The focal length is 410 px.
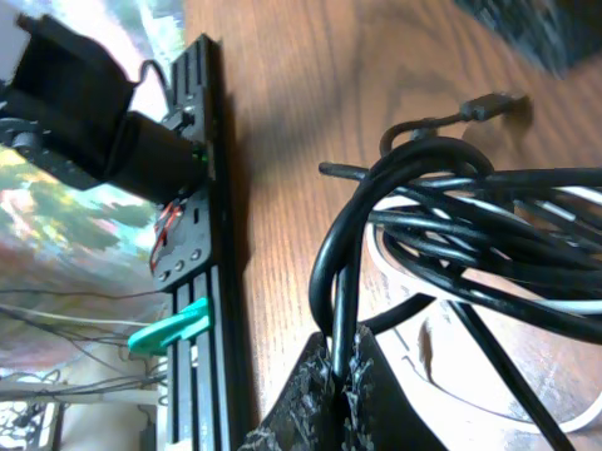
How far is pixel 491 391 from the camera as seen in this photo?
0.173 metres

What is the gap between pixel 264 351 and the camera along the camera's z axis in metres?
0.268

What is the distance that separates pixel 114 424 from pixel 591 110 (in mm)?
1799

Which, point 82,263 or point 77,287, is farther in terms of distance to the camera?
point 77,287

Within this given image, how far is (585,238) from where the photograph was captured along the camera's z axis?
0.150 meters

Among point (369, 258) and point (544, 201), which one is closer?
point (544, 201)

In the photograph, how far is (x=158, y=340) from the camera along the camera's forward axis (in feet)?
0.979

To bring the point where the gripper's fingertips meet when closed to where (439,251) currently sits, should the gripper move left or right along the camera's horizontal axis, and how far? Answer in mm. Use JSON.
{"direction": "right", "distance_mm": 29}

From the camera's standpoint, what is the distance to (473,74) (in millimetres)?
234

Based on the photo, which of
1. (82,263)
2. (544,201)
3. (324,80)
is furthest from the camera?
(82,263)

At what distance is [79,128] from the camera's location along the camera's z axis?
26.9 cm

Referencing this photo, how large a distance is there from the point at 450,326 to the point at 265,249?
149 millimetres

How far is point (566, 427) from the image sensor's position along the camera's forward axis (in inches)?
5.93

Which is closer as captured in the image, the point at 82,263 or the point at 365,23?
the point at 365,23

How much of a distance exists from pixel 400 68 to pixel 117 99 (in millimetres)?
197

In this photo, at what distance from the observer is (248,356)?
0.275 m

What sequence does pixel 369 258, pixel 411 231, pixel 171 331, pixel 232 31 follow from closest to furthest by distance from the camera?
pixel 411 231 → pixel 369 258 → pixel 171 331 → pixel 232 31

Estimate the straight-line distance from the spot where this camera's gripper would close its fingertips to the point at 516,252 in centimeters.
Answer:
5.3

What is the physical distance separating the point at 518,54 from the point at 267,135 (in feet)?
0.654

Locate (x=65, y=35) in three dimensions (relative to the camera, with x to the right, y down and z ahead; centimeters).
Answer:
(-14.5, -11.8, 26.0)

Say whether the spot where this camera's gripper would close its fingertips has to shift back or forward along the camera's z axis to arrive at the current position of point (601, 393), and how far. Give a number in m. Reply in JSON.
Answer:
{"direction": "forward", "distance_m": 0.053}

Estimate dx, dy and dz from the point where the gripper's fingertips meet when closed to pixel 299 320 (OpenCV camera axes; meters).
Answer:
(-0.007, 0.026, 0.164)

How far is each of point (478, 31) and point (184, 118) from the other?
259 mm

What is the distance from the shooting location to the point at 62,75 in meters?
0.260

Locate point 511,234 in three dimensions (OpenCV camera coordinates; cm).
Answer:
(5.1, 0.2, 9.5)

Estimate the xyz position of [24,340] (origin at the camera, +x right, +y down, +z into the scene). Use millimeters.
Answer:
(-1161, 484, 1790)

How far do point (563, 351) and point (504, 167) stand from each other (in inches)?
3.66
